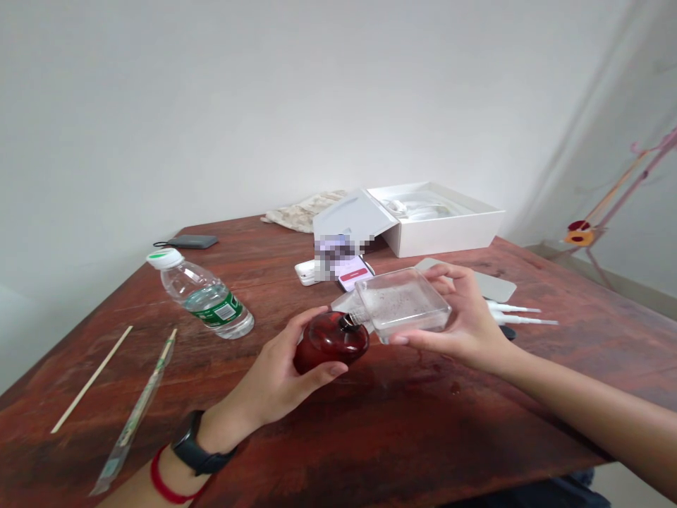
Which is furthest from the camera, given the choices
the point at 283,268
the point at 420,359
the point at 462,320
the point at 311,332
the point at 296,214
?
the point at 296,214

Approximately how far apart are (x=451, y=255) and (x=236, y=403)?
0.50 metres

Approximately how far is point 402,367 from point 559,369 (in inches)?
6.32

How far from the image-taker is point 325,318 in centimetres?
24.5

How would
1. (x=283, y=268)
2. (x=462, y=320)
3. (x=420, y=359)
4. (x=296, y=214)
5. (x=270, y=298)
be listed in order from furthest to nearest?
(x=296, y=214) → (x=283, y=268) → (x=270, y=298) → (x=420, y=359) → (x=462, y=320)

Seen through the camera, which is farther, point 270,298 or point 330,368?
point 270,298

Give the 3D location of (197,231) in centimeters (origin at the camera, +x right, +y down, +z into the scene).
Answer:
(-53.4, -11.1, 82.1)

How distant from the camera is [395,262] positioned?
0.52 m

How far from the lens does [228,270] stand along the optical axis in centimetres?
55.7

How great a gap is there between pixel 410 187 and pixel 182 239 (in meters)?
0.78

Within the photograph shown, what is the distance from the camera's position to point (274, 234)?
733mm

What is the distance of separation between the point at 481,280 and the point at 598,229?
1119 mm

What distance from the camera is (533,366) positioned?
20.1 cm

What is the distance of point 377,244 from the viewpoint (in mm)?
565

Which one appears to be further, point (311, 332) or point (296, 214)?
point (296, 214)

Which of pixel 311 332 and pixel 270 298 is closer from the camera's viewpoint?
pixel 311 332

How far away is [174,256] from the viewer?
0.25 meters

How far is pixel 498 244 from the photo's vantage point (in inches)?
21.06

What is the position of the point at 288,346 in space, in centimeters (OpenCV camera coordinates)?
(-5.4, 13.2, 23.4)

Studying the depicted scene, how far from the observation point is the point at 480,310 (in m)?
0.20

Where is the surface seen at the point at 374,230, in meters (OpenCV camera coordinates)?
(0.075, -0.064, 0.461)

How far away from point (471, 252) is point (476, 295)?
357mm

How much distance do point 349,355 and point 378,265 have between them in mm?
314
